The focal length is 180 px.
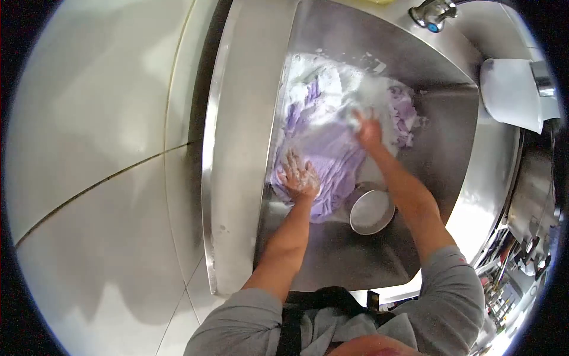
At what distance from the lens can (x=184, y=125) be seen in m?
0.24

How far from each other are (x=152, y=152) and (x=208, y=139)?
0.252 ft

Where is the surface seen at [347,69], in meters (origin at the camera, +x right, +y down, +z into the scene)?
(0.184, -0.306, 0.461)

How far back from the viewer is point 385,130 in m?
0.51

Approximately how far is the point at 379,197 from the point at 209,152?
0.49 metres

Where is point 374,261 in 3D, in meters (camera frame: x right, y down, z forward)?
(0.253, 0.249, 0.433)

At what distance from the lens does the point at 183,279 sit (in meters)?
0.29

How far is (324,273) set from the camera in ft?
1.32

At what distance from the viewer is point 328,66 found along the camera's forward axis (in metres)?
0.46

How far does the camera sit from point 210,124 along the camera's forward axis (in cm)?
21.8

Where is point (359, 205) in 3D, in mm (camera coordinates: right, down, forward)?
(228, 101, 533)

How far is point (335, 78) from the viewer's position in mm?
471

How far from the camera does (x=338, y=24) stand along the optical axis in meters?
0.37

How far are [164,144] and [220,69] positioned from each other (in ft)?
0.40

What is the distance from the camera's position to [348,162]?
0.55 m

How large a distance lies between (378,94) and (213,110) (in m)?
0.48
